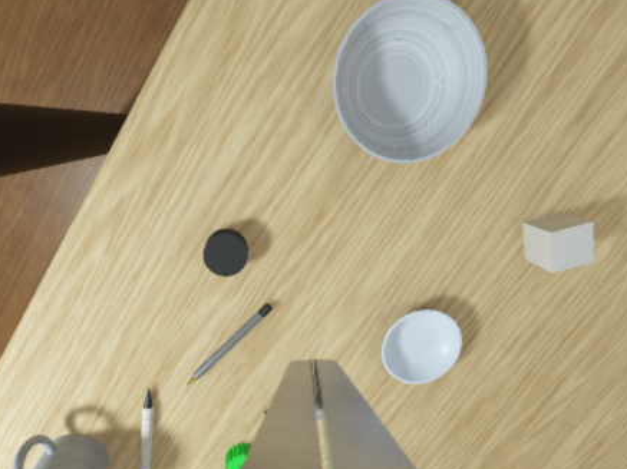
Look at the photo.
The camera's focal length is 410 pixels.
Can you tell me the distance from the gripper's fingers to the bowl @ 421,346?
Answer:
about 15.3 in
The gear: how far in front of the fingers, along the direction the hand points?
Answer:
about 10.8 in
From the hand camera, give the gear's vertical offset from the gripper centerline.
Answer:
down by 12.1 in
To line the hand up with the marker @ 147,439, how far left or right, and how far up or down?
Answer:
left by 6.9 in, down by 10.8 in
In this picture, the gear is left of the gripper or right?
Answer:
left
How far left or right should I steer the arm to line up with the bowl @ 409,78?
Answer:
right by 4.6 in
